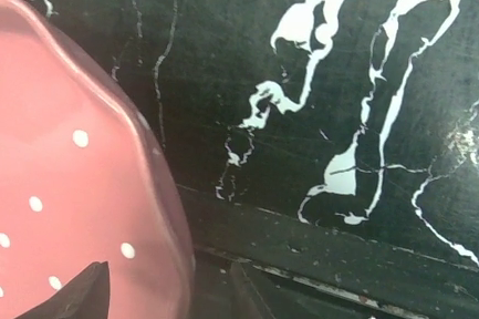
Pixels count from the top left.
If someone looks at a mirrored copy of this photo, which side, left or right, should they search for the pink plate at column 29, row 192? right
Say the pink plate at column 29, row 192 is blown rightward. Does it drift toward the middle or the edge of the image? the middle
